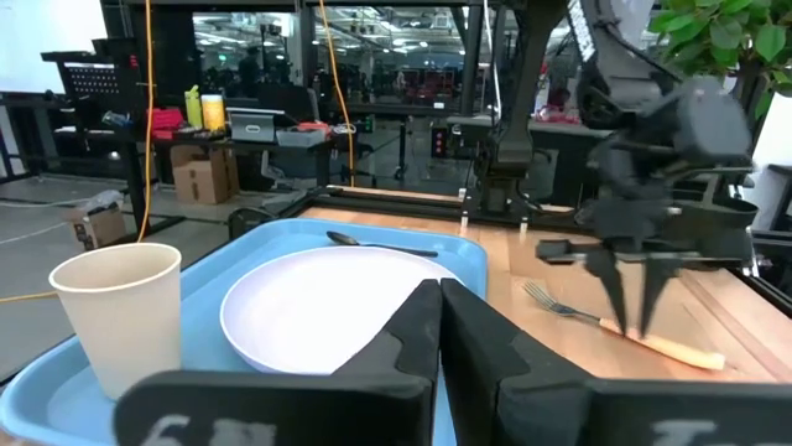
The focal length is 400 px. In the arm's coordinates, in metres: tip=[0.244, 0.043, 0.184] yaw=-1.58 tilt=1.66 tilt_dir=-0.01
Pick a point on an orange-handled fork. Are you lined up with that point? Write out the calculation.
Orange-handled fork: pixel (619, 325)
Spot straight below the gripper: below the image
Error right in the image ≈ 0.219 m
Error up in the image ≈ 0.261 m
Image right, in the arm's axes = (cos(yaw), sin(yaw)) = (cos(-1.58), sin(-1.58)) = (-0.009, -1.000)
Image up, in the arm's axes = (-sin(yaw), cos(yaw)) = (1.000, -0.009)
Move = error right * image right + error up * image up = 0.219 * (-0.009, -1.000) + 0.261 * (1.000, -0.009) = (0.259, -0.221) m
New position = tip + move = (0.244, 0.043) + (0.259, -0.221) = (0.503, -0.178) m
Length of the move = sqrt(0.259^2 + (-0.221)^2) = 0.340 m
Lined up (within 0.02 m)? 0.340 >= 0.02, so no
